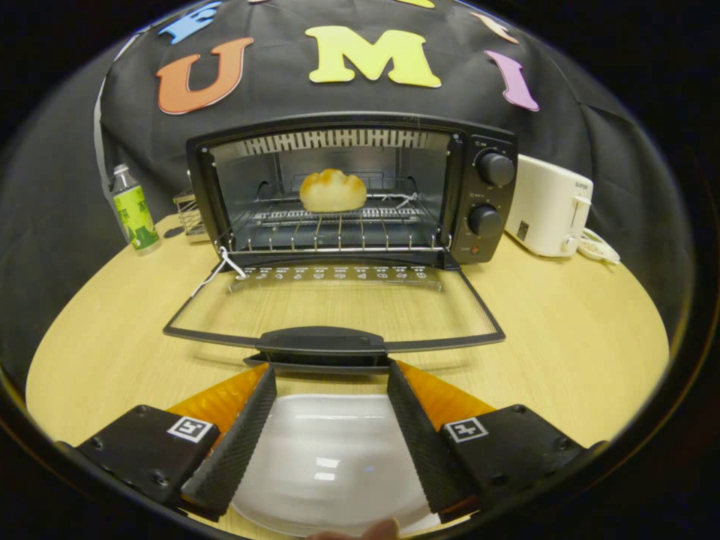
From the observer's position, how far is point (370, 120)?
0.568 ft

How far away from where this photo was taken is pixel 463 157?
0.643 ft

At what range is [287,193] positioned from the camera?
421 mm

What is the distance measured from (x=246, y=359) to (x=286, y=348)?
1.64 inches

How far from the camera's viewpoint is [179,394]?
0.137 metres

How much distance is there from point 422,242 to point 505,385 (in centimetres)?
19.3

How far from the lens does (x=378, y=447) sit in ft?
0.377

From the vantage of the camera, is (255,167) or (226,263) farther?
(255,167)

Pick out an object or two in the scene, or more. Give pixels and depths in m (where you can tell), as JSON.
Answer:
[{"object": "empty white plate", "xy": [328, 457], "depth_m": 0.108}, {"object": "black toaster oven", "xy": [481, 135], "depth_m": 0.177}, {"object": "white pop-up toaster", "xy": [549, 204]}, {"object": "green-labelled bottle", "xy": [133, 210], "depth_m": 0.282}, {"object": "golden bread roll", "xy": [332, 190], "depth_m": 0.241}, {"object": "wire rack", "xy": [335, 225]}]

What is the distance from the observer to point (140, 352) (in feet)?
0.541

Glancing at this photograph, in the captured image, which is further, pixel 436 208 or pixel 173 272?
pixel 173 272

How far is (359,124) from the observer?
17.6cm

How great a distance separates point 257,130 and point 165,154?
0.560 meters

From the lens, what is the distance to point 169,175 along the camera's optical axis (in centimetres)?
47.9

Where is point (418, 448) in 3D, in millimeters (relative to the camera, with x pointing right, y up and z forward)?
(28, -85, 74)

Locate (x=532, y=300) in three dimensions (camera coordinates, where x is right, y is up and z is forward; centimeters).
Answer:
(21.0, -3.8, 23.9)

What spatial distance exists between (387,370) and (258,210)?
1.005 feet

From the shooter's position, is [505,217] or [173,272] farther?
[173,272]
